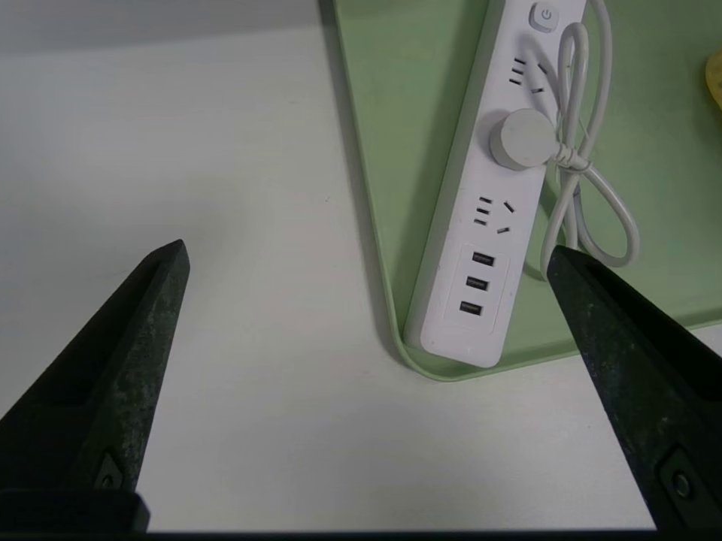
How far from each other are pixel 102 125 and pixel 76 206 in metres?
0.048

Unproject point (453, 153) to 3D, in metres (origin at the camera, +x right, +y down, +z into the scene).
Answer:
(0.054, -0.069, 0.290)

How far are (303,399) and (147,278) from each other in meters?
0.195

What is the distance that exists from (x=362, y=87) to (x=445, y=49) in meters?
0.061

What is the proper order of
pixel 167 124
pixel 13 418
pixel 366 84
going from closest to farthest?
pixel 13 418 → pixel 167 124 → pixel 366 84

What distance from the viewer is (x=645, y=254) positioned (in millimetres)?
328

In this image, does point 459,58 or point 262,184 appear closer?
point 262,184

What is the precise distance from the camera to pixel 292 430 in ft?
0.904

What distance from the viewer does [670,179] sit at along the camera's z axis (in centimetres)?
33.6

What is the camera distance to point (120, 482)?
0.243 ft

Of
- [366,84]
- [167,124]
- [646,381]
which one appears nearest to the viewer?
[646,381]

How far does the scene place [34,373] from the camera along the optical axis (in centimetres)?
25.0

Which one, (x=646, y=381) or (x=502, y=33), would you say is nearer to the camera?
(x=646, y=381)

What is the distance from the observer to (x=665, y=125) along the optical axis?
1.109ft

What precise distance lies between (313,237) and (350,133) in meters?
0.068

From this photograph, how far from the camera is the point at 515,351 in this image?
30.4 centimetres

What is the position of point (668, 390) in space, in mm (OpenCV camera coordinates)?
(50, 20, 82)

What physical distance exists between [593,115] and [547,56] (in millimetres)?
43

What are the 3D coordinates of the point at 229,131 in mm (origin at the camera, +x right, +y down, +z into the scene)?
(-78, -81, 280)

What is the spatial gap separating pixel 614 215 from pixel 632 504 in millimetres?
185

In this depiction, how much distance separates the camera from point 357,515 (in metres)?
0.280

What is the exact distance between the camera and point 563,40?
0.914 ft
